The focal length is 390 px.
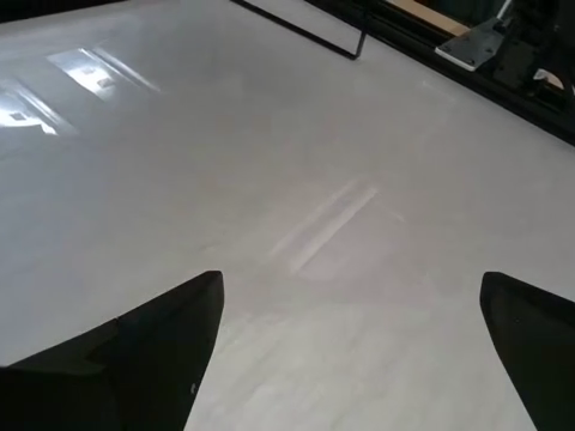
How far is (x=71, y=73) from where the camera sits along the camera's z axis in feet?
1.06

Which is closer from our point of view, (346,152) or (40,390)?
(40,390)

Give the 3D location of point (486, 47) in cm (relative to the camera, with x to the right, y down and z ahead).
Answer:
(23.7, -20.0, 44.2)

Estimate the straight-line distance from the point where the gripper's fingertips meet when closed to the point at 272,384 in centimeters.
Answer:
10.4

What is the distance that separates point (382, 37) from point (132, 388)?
0.48m

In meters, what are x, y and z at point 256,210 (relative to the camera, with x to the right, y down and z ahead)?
(-0.020, -0.004, 0.258)

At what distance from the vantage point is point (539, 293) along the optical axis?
0.08m

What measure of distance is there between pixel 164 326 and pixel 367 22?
48.4 centimetres

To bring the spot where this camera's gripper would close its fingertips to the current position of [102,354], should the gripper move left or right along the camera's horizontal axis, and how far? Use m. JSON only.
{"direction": "left", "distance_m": 0.047}

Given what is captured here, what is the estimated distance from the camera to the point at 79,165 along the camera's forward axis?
0.26 m

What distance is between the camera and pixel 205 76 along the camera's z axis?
35.2 centimetres

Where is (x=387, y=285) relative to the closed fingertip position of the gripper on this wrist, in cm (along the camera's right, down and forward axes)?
(4.4, 2.3, 12.6)

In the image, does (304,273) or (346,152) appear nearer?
(304,273)

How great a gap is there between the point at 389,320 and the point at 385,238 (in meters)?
0.06

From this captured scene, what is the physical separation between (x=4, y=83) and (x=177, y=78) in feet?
0.41

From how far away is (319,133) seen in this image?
0.32 m

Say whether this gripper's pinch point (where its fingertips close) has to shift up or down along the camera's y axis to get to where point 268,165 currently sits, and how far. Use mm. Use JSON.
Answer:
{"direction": "up", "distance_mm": 57}

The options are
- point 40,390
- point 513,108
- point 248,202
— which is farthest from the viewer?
point 513,108

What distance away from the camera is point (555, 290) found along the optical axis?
24.9cm

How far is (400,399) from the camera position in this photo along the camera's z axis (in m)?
0.19

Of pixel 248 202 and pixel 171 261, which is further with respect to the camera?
pixel 248 202

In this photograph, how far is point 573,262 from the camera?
268mm

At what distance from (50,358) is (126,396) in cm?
1.3

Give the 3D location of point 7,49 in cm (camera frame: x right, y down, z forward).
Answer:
(-22.7, -13.5, 33.2)

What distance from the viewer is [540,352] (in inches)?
3.04

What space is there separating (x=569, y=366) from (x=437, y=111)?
345 mm

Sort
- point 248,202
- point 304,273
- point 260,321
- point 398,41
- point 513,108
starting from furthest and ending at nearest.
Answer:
point 398,41
point 513,108
point 248,202
point 304,273
point 260,321
